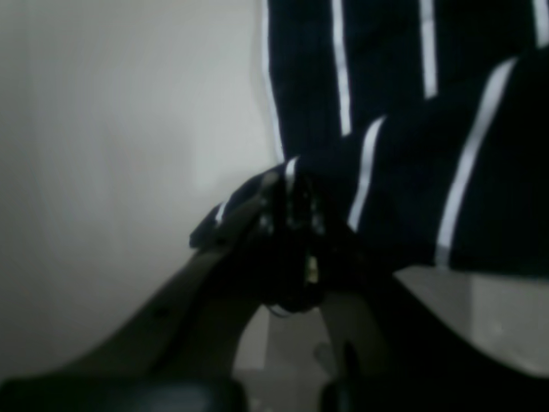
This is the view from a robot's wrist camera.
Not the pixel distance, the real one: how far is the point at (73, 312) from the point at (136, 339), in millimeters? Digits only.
210
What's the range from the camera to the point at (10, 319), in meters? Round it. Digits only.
0.28
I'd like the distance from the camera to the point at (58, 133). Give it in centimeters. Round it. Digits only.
19
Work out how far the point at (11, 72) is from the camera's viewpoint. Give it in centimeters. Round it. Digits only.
21
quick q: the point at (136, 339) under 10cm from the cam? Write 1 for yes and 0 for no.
1
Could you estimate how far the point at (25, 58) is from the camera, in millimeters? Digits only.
199
